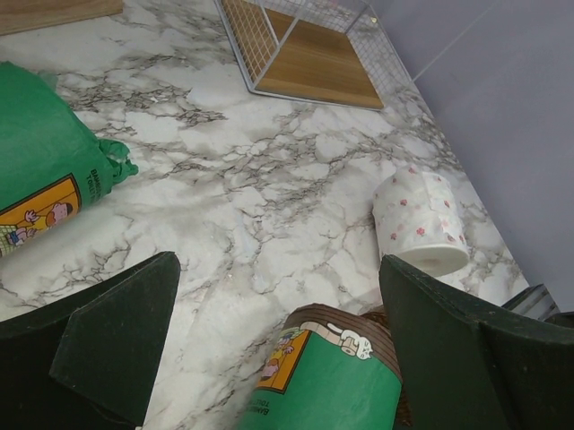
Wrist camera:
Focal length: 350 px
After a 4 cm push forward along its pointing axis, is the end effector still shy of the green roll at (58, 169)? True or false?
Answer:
True
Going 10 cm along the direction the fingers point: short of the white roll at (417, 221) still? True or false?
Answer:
True
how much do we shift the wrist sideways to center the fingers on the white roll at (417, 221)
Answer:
17 cm right
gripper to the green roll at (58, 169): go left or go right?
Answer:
Left
